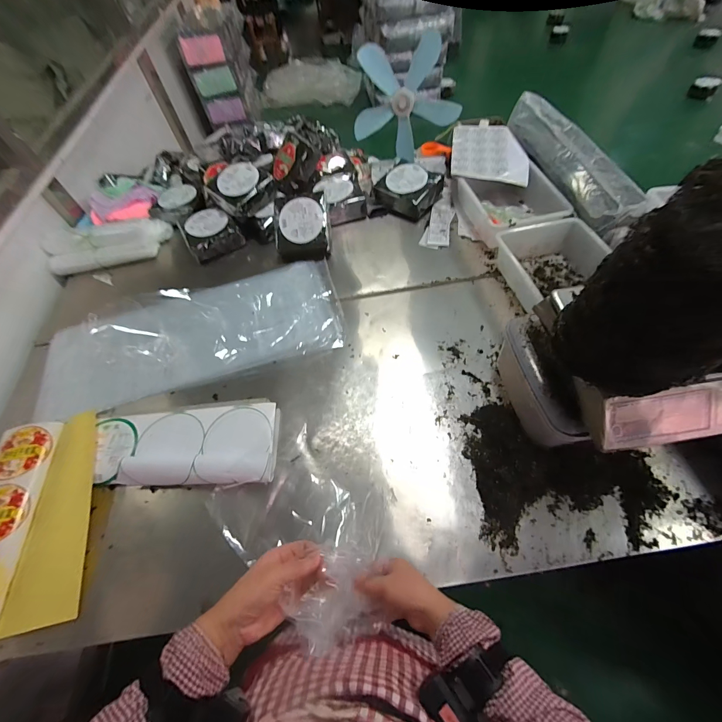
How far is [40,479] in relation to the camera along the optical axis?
31.35 inches

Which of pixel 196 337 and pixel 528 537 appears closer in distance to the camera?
pixel 528 537

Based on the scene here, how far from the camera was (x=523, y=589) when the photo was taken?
4.065ft

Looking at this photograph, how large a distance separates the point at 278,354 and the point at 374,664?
71.1 centimetres

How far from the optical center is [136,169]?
6.645 ft

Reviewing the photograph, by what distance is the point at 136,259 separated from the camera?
1.207 meters

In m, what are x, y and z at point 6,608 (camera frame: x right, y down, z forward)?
(-0.707, 0.494, 0.654)

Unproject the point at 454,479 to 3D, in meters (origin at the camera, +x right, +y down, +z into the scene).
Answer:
(0.208, 0.264, 0.728)

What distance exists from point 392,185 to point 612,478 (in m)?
1.108

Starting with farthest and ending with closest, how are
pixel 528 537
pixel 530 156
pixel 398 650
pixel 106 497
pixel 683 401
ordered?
pixel 530 156
pixel 106 497
pixel 528 537
pixel 683 401
pixel 398 650

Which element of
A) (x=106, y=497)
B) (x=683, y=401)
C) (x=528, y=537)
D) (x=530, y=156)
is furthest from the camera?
(x=530, y=156)

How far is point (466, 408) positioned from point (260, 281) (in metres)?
0.771

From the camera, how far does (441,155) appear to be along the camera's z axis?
4.492 ft

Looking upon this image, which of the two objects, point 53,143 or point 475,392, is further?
point 53,143

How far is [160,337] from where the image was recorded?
1.019 meters

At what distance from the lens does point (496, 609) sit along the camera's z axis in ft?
4.029

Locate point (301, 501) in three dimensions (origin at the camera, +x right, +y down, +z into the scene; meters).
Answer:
(-0.132, 0.312, 0.728)

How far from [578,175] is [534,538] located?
108.0 cm

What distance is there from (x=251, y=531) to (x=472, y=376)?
2.087 feet

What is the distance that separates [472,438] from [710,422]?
1.331ft

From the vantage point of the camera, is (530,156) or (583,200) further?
(530,156)

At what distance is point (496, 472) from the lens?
718 millimetres

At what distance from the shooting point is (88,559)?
702 millimetres
